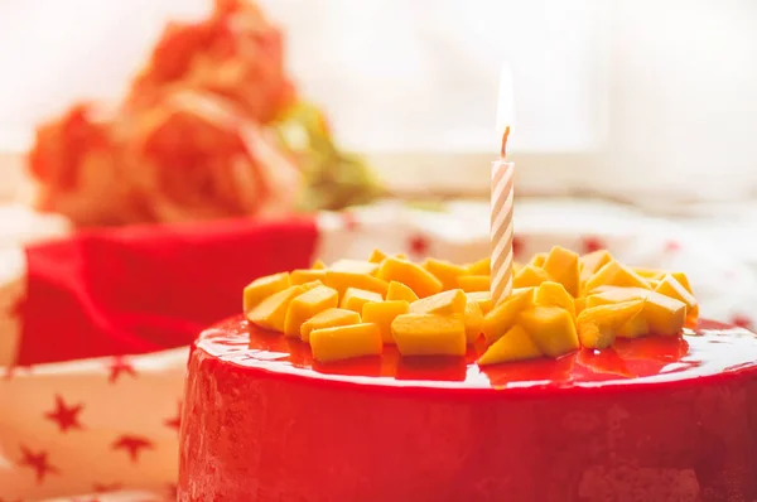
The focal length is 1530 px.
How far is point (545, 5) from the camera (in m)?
0.871
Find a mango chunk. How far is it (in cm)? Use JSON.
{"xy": [652, 308], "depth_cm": 36.3}
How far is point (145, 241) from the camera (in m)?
0.618
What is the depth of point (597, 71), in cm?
86.7
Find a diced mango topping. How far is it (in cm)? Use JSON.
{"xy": [469, 310], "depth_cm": 35.7}
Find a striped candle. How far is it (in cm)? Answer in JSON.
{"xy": [501, 225], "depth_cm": 36.2}
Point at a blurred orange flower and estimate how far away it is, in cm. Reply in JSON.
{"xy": [207, 163], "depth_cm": 68.3}
